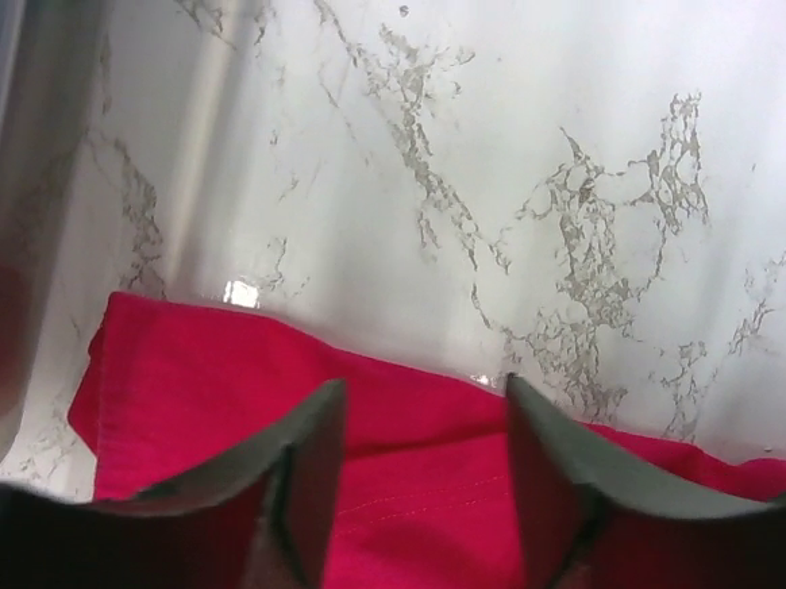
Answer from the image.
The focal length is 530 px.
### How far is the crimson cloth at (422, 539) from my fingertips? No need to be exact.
about 7 cm

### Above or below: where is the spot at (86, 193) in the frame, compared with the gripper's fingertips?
above

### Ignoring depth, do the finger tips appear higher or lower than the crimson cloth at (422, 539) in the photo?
higher

